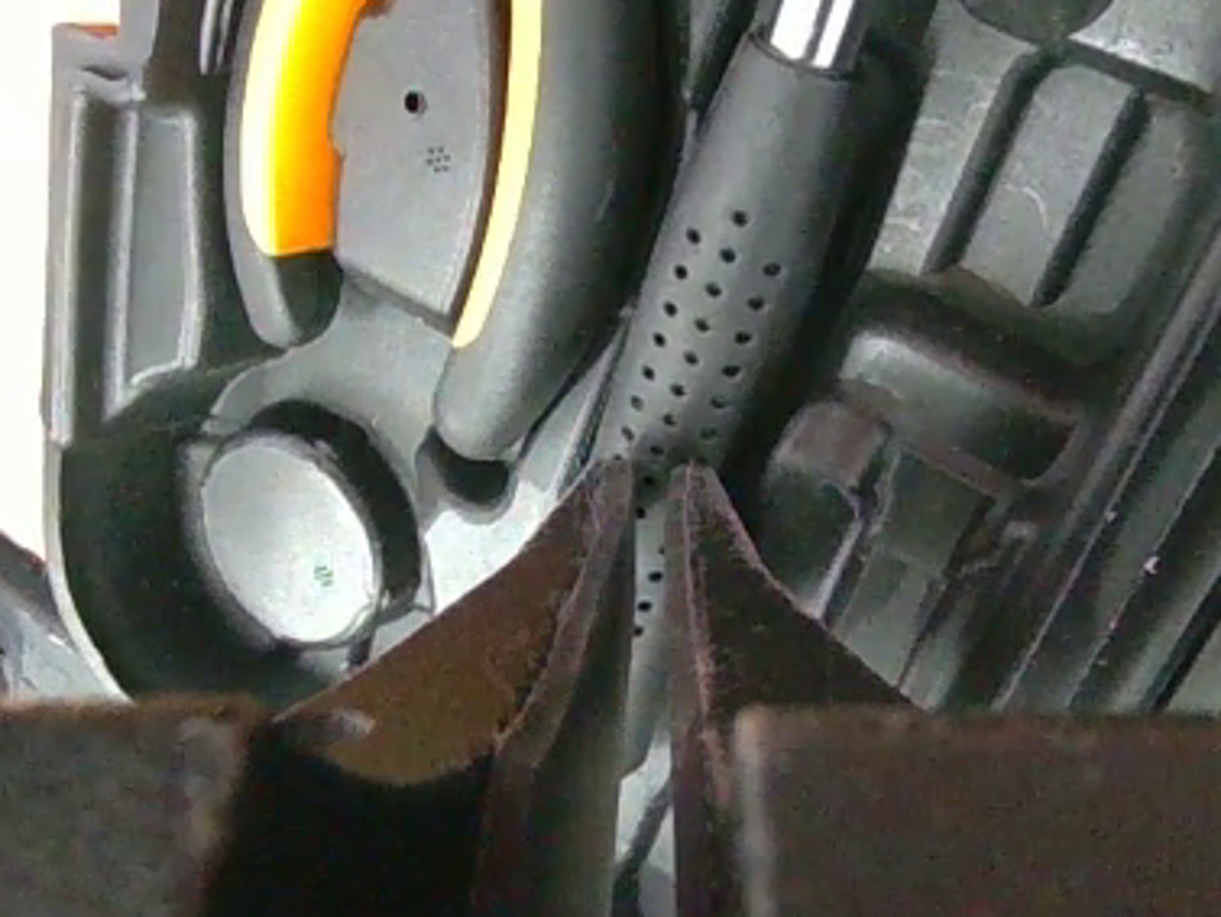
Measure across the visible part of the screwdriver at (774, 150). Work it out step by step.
True size ≈ 1.6 cm
Opposite edges: (705, 126), (852, 177)
Size in the image = √((852 - 705)² + (177 - 126)²) = 156 px
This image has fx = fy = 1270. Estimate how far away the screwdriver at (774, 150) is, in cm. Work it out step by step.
Distance = focal length · true size / size in the image = 1270 · 1.6 / 156 = 13.0 cm
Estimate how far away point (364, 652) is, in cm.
19.6
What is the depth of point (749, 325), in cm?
13.4
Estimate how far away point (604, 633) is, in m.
0.114
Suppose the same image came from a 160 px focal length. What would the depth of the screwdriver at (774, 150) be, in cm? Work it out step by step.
Distance = focal length · true size / size in the image = 160 · 1.6 / 156 = 1.6 cm
